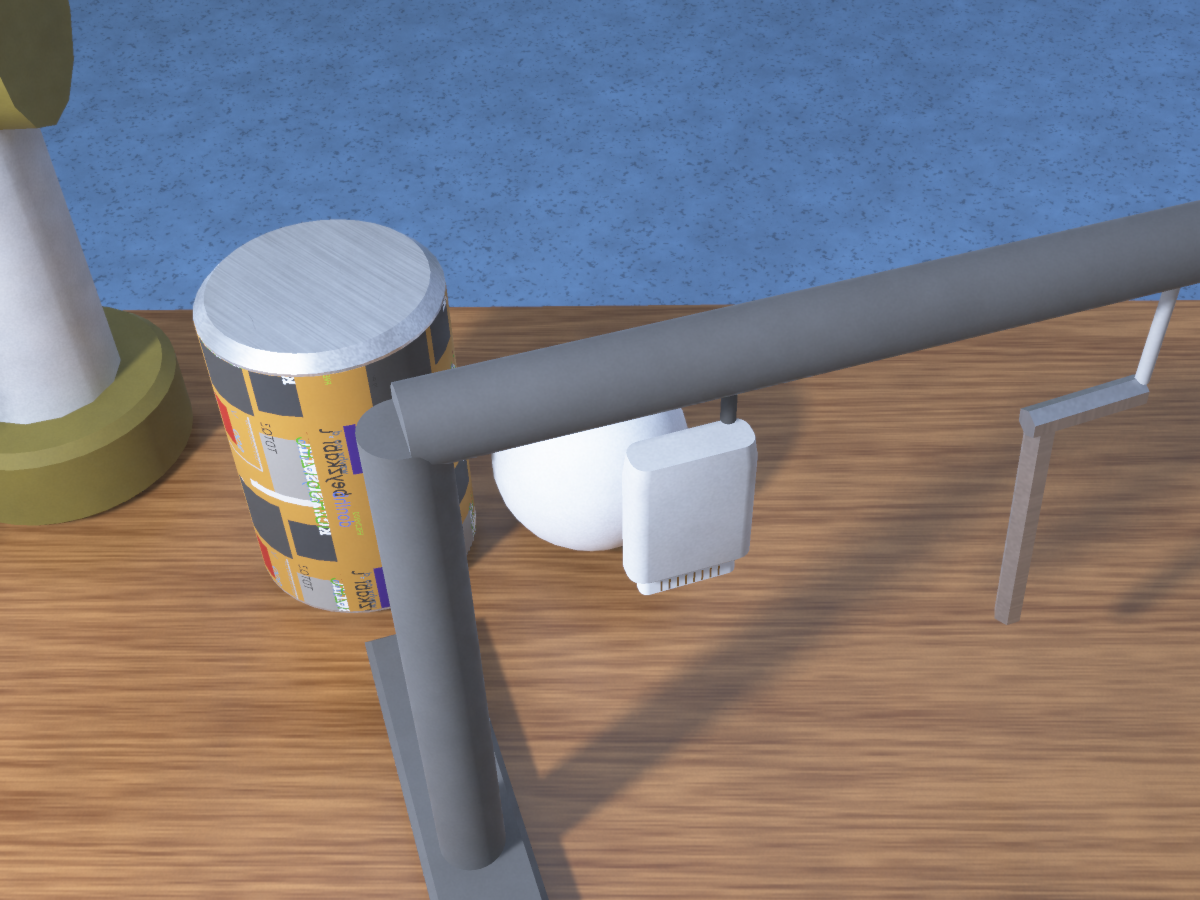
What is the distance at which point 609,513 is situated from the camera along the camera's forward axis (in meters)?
0.426

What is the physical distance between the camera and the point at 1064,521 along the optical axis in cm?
46.9

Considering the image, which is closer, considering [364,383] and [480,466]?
[364,383]

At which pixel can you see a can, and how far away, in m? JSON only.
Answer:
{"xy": [308, 386], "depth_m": 0.376}

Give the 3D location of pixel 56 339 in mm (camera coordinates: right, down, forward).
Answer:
(-182, -37, 453)

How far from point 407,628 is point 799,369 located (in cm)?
10.2

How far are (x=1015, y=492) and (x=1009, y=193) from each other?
1598 millimetres

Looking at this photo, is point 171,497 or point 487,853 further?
point 171,497

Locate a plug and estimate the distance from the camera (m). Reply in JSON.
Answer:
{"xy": [688, 504], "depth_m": 0.294}

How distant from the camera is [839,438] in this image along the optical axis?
1.650ft

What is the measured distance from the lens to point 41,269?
17.18 inches

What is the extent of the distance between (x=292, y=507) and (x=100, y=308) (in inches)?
4.82

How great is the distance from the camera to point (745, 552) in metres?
0.313

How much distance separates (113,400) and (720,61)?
179.5 centimetres

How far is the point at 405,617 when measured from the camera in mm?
294

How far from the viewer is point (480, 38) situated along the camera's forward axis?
7.249 ft

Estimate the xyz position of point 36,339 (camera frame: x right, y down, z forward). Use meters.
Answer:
(-0.187, -0.037, 0.448)

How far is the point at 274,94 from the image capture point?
2.091m

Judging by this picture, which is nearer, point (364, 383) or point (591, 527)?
point (364, 383)
